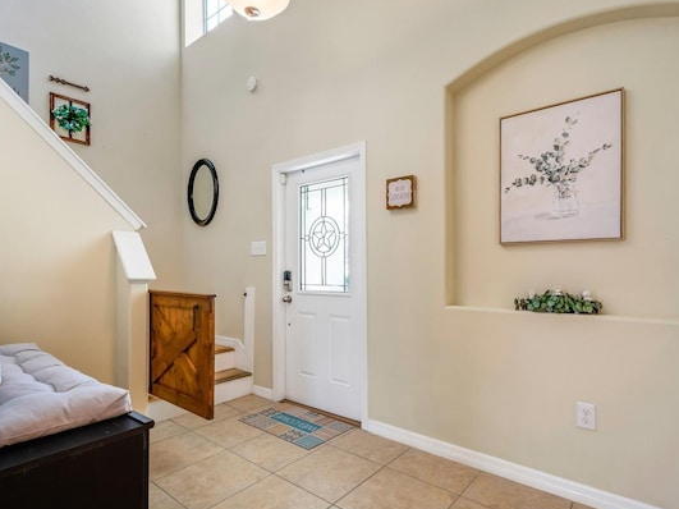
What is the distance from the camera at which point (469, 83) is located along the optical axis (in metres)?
2.43

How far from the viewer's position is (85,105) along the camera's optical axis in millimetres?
3961

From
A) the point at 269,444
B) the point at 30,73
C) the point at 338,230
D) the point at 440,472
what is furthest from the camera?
the point at 30,73

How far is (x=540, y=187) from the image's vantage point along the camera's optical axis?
6.98ft

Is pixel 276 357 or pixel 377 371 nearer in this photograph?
pixel 377 371

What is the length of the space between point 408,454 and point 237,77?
3.64 m

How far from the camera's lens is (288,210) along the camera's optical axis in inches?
137

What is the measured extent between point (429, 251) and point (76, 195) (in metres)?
2.36

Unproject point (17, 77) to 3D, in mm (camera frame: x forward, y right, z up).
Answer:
(3594, -2844, 1569)

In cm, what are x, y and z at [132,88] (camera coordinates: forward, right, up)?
(427, -220, 177)

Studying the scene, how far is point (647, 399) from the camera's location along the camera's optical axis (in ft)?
5.62

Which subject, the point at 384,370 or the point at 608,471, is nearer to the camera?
the point at 608,471

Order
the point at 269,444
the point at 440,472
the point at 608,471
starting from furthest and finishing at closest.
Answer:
1. the point at 269,444
2. the point at 440,472
3. the point at 608,471

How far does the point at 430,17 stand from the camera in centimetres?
249

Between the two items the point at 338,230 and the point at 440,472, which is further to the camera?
the point at 338,230

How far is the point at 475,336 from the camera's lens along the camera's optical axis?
225 cm

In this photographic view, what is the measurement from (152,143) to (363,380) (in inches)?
137

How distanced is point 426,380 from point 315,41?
2.74 meters

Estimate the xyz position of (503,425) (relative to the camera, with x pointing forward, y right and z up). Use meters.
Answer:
(2.13, 0.93, -0.96)

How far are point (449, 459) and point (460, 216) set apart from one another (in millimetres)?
1501

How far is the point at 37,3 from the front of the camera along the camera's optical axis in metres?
3.73

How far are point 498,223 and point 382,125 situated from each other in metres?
1.05

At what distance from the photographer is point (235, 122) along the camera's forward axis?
389 centimetres
